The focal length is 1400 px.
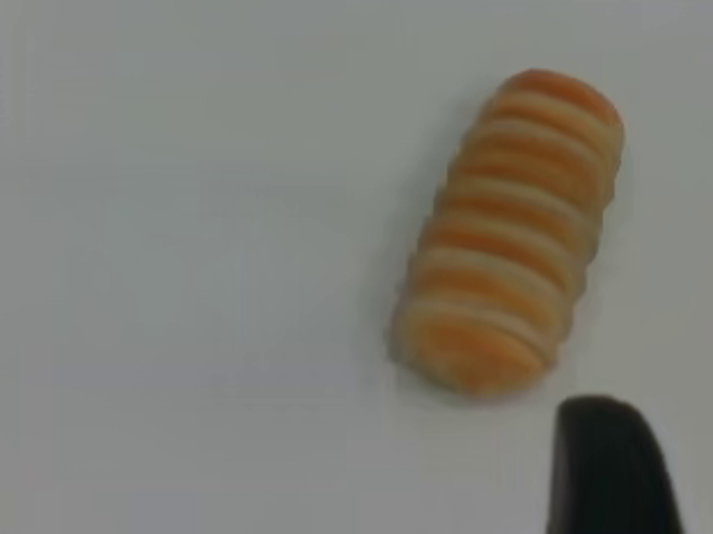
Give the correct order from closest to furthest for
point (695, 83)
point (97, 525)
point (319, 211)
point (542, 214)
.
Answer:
point (97, 525) → point (542, 214) → point (319, 211) → point (695, 83)

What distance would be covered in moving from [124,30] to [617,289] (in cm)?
23.7

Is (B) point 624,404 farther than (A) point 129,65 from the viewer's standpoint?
No

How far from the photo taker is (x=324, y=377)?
526 millimetres

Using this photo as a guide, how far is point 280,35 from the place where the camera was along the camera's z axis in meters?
0.612

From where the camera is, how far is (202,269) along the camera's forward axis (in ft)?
1.787

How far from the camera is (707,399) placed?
1.761 feet

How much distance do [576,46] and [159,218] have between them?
20.7cm

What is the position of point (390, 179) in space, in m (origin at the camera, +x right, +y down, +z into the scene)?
(0.014, -0.036, 0.577)

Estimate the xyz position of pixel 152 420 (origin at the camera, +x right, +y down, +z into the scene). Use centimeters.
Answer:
(-7.3, 5.5, 50.9)

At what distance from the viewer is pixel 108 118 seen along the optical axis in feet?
1.896

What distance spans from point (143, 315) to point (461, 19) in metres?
0.207

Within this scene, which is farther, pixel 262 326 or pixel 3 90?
pixel 3 90

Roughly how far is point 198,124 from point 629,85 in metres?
0.191

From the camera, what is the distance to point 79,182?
56.0cm

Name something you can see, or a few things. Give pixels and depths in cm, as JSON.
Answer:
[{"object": "bread", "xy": [512, 232], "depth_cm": 51.9}]

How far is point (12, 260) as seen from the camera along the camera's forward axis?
0.538 metres

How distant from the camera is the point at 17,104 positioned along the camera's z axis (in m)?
0.577
